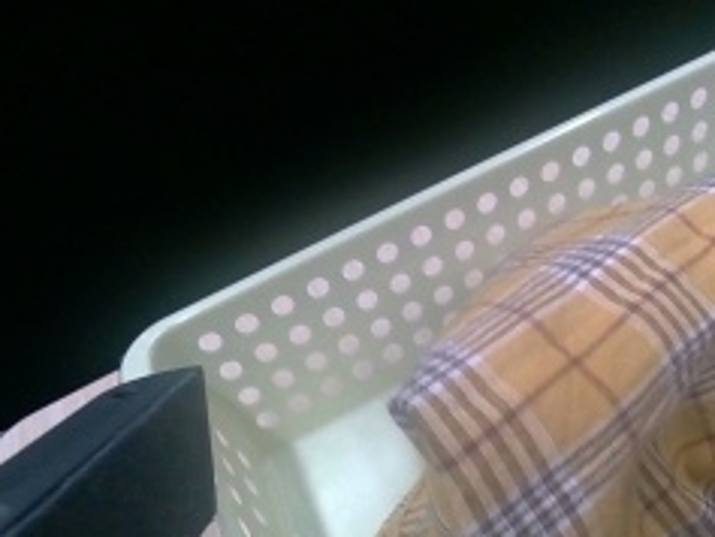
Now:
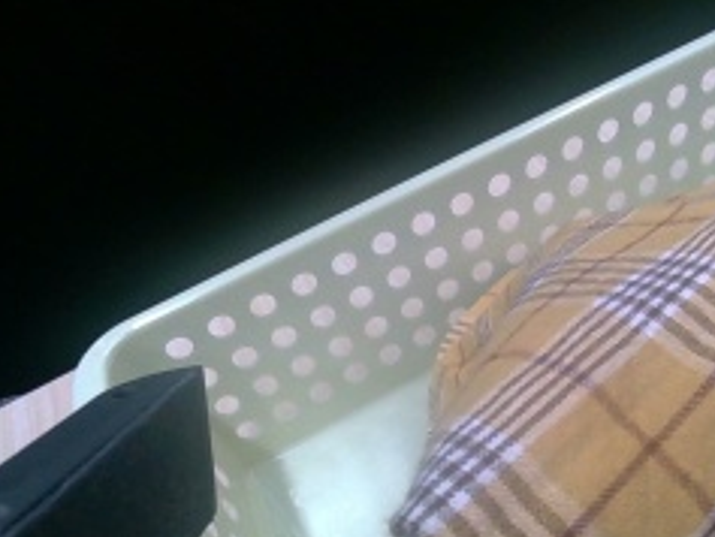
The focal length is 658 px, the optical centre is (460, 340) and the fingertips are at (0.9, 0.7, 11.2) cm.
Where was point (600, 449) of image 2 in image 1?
[537, 361]
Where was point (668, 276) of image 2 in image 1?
[596, 250]
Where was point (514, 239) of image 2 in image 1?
[500, 251]
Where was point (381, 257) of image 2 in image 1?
[385, 265]
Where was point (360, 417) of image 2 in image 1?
[366, 410]
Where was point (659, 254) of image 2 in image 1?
[593, 237]
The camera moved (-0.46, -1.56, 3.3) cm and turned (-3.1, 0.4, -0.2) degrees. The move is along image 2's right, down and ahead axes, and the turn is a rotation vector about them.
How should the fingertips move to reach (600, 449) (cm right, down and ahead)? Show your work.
Match in image 1: (537, 361)
Lens distortion: small
Corrected for the turn = (537, 361) rotated by (3.1, -0.4, 0.2) degrees = (532, 326)
Disparity in y = 326 - 449 = -123 px
Pixels from centre = 326 - 340 = -14 px
Depth = (focal length * move down - pixels from centre * move ahead) / disparity = (658 * (-1.56) - (-14) * 3.3) / (-123) = (-1026.48 - (-46.2)) / (-123) = -980.28 / (-123) = 8.0 cm
Right of the camera = (x - centre x) * depth / focal length = (600 - 460) * 8.0 / 658 = 1.7 cm
Down from the camera = (y - centre y) * depth / focal length = (449 - 340) * 8.0 / 658 = 1.3 cm
From the fingertips = (right, down, depth) - fingertips = (1.7, 1.3, 8.0) - (0.9, 0.7, 11.2) = (0.8, 0.6, -3.2) cm
Would the fingertips close on that exact spot? maybe
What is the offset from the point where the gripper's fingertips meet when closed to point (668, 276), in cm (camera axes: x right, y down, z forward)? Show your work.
Match in image 1: (596, 250)
Lens distortion: small
Corrected for the turn = (596, 250) rotated by (3.1, -0.4, 0.2) degrees = (593, 214)
Disparity in x = 593 - 668 = -75 px
Pixels from centre = 593 - 460 = 133 px
Depth = (focal length * move right - pixels from centre * move ahead) / disparity = (658 * (-0.46) - 133 * 3.3) / (-75) = (-302.68 - 438.9) / (-75) = -741.58 / (-75) = 9.9 cm
Right of the camera = (x - centre x) * depth / focal length = (668 - 460) * 9.9 / 658 = 3.1 cm
Down from the camera = (y - centre y) * depth / focal length = (276 - 340) * 9.9 / 658 = -1.0 cm
From the fingertips = (right, down, depth) - fingertips = (3.1, -1.0, 9.9) - (0.9, 0.7, 11.2) = (2.2, -1.7, -1.3) cm
Would the fingertips close on that exact spot? no
